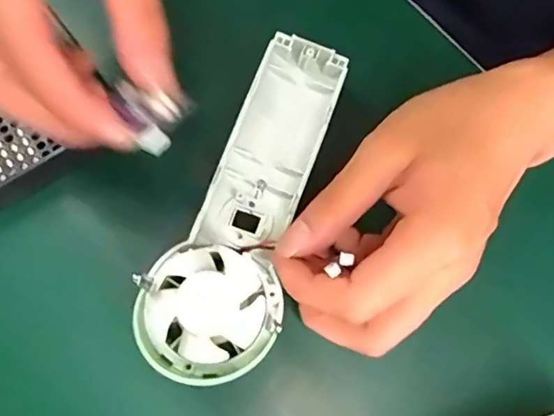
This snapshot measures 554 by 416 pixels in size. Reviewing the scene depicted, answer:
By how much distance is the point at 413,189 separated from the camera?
221 millimetres

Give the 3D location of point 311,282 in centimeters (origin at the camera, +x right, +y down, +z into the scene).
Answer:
(1.4, 3.1, 22.2)

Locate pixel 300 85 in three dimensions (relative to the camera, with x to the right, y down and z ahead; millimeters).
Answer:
(12, -65, 284)

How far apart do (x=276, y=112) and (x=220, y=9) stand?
0.114 meters

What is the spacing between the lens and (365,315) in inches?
8.34

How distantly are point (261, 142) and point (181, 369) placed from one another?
0.390 feet

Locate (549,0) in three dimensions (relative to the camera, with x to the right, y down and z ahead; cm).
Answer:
(16.2, -12.3, 31.6)

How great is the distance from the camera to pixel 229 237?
0.260 meters

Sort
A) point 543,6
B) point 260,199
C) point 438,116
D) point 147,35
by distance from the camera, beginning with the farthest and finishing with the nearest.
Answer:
point 543,6
point 260,199
point 438,116
point 147,35

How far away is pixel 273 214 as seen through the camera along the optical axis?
0.858 feet

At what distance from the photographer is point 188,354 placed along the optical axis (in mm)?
224

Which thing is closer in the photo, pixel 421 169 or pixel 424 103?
pixel 421 169

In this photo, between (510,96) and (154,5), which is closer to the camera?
(154,5)

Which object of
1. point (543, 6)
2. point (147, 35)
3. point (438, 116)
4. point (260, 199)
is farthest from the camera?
point (543, 6)

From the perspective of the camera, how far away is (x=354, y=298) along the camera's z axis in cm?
20.9

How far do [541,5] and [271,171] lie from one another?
0.197 meters

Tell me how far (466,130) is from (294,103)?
9.6 cm

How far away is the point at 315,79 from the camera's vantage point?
28.0 centimetres

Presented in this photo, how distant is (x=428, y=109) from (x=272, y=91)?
8.6 cm

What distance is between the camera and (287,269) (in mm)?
230

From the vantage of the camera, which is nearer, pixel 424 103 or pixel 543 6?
pixel 424 103

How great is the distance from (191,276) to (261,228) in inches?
1.87

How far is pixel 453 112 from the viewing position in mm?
230
